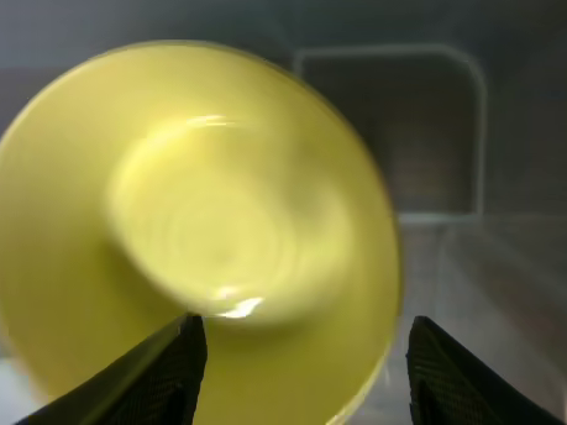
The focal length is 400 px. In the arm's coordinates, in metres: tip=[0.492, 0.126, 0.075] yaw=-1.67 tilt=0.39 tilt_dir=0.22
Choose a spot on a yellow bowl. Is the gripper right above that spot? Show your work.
Yellow bowl: at (78, 221)
Spot straight below the gripper: (319, 289)
Gap right in the image ≈ -0.082 m
Gap up in the image ≈ 0.025 m
Image right, in the arm's axes = (cos(yaw), sin(yaw)) = (cos(-1.67), sin(-1.67)) = (-0.099, -0.995)
Image up, in the arm's axes = (-sin(yaw), cos(yaw)) = (0.995, -0.099)
Move = gap right × image right + gap up × image up = -0.082 × (-0.099, -0.995) + 0.025 × (0.995, -0.099) = (0.033, 0.079) m
Goal = tip + move = (0.492, 0.126) + (0.033, 0.079) = (0.525, 0.205) m
Distance to move = √(0.033² + 0.079²) = 0.086 m
Lined up (within 0.02 m)? 0.086 ≥ 0.02, so no
